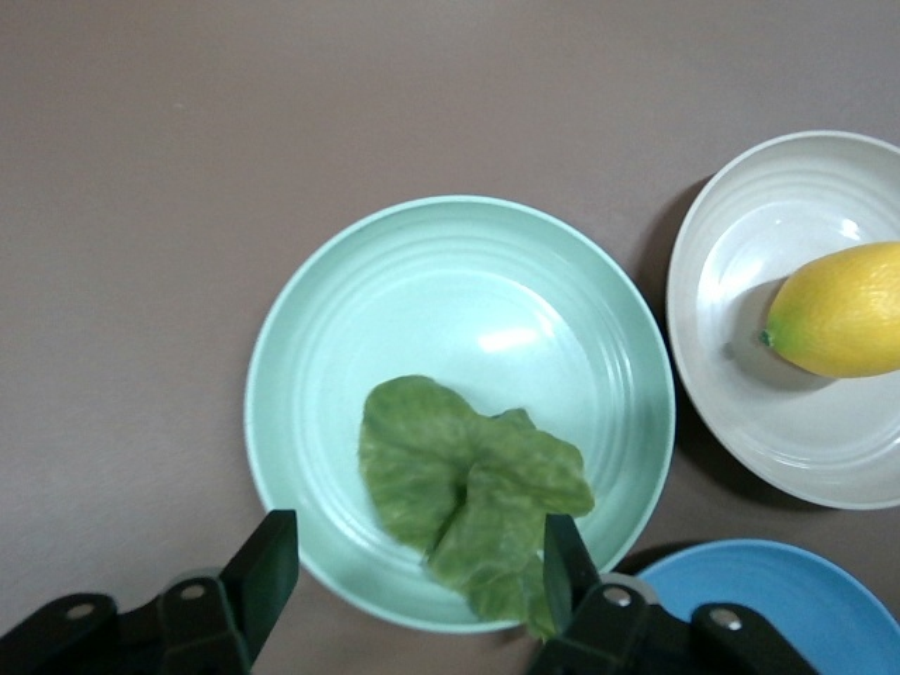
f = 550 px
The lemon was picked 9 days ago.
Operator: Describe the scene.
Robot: Three round dishes sit on a plain surface: a mint green one holding a green leaf, a white one holding a yellow lemon, and a blue one partly in view. The black jaws of a gripper reach in from the bottom edge.
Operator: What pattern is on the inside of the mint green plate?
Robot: Concentric circular ridges
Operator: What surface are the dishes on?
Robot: They are on a plain, smooth, greyish-brown surface.
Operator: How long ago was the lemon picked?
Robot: 9 days ago
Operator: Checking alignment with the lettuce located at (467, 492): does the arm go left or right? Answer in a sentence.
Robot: For the lettuce located at (467, 492), it's right.
